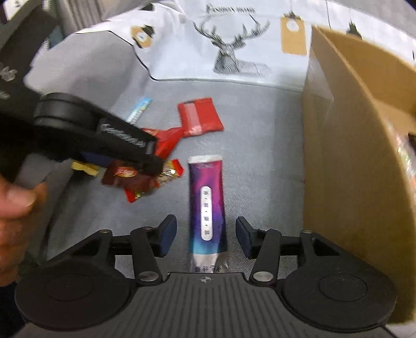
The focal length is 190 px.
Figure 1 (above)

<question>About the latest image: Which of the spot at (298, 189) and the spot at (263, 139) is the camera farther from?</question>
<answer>the spot at (263, 139)</answer>
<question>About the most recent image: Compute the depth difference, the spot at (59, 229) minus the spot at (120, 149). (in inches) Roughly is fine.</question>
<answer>3 in</answer>
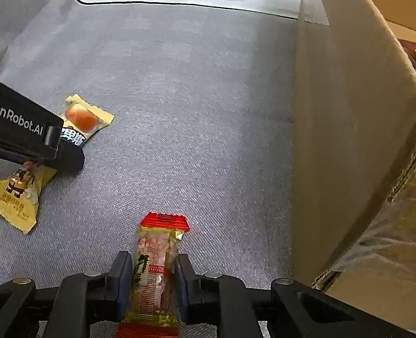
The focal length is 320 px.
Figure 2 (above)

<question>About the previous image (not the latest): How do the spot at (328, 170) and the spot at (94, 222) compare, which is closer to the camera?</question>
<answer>the spot at (328, 170)</answer>
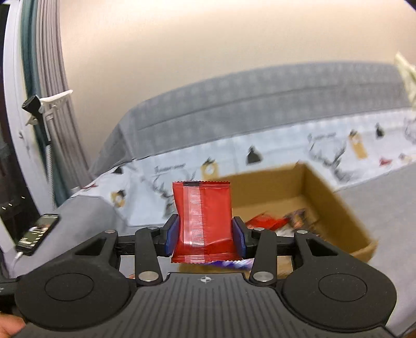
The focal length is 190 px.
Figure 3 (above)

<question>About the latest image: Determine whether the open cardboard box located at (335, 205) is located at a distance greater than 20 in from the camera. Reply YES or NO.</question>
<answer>NO</answer>
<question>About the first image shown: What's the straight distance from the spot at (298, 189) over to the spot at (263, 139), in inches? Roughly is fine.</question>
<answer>3 in</answer>
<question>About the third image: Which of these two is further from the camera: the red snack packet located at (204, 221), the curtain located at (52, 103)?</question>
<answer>the curtain</answer>
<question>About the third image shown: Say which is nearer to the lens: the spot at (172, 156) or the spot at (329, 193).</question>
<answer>the spot at (329, 193)</answer>
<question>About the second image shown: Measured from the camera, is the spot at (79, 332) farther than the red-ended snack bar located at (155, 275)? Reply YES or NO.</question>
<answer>NO</answer>
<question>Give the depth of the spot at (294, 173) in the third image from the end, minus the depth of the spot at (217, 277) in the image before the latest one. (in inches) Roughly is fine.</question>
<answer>5 in</answer>
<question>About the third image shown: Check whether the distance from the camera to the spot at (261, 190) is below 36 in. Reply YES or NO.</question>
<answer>YES</answer>
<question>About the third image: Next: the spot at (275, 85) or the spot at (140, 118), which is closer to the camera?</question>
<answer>the spot at (275, 85)</answer>
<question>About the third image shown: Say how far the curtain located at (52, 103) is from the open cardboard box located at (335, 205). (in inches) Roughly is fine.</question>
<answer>43 in</answer>
